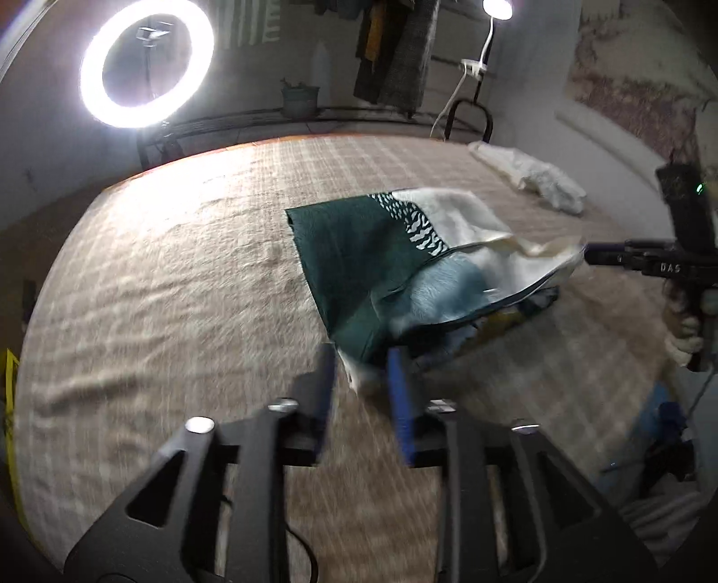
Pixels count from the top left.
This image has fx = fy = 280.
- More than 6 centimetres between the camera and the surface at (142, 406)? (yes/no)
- Yes
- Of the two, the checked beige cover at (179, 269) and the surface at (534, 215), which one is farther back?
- The surface at (534, 215)
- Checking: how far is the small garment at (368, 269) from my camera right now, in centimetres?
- About 22.1 centimetres
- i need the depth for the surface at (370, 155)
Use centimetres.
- About 42.9 centimetres
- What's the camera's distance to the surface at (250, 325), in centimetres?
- About 19.4 centimetres
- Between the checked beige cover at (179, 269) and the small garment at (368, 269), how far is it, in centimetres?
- About 18.1 centimetres
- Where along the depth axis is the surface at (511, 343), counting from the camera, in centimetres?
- About 20.2 centimetres
